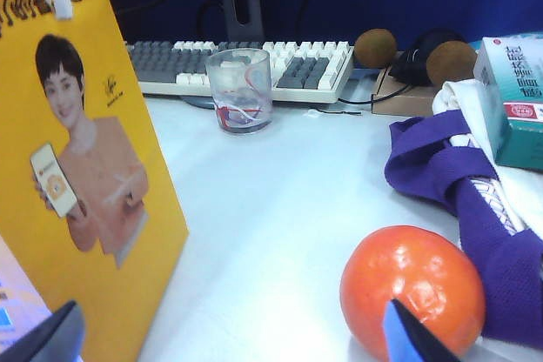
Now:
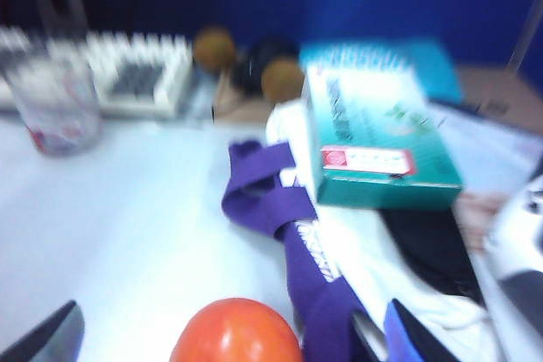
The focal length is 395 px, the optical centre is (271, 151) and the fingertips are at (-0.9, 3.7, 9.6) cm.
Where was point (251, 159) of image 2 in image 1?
[418, 126]
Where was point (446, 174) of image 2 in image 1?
out of view
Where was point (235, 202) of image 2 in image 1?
[398, 170]
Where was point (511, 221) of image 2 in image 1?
out of view
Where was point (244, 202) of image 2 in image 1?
[409, 171]
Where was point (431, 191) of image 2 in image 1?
out of view
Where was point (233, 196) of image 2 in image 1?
[396, 163]
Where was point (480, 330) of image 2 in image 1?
out of view
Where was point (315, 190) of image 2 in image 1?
[494, 151]
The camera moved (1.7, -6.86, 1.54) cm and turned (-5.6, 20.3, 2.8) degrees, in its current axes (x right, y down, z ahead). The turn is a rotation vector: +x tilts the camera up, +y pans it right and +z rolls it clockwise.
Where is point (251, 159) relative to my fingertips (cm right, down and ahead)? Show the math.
Match in image 1: (418, 126)
Lens distortion: small
Corrected for the turn = (418, 126) rotated by (5.6, -20.3, -2.8) degrees = (270, 86)
Disparity in y = 86 - 159 = -73 px
Pixels from centre = 86 - 151 = -65 px
Depth = (focal length * move down - pixels from centre * move ahead) / disparity = (395 * (-6.86) - (-65) * 1.54) / (-73) = (-2709.7 - (-100.1)) / (-73) = -2609.6 / (-73) = 35.7 cm
Right of the camera = (x - centre x) * depth / focal length = (251 - 271) * 35.7 / 395 = -1.8 cm
Down from the camera = (y - centre y) * depth / focal length = (159 - 151) * 35.7 / 395 = 0.7 cm
From the fingertips = (right, down, depth) - fingertips = (-1.8, 0.7, 35.7) - (-0.9, 3.7, 9.6) = (-0.9, -3.0, 26.1) cm
Between the fingers? no
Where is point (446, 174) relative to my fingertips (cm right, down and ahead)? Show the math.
Match in image 1: out of view, so can't triangulate
Estimated depth ~ 29.8 cm
Right of the camera = (x - centre x) * depth / focal length = (446 - 271) * 29.8 / 395 = 13.2 cm
Down from the camera = (y - centre y) * depth / focal length = (174 - 151) * 29.8 / 395 = 1.7 cm
From the fingertips = (right, down, depth) - fingertips = (13.2, 1.7, 29.8) - (-0.9, 3.7, 9.6) = (14.1, -2.0, 20.2) cm
Between the fingers? no
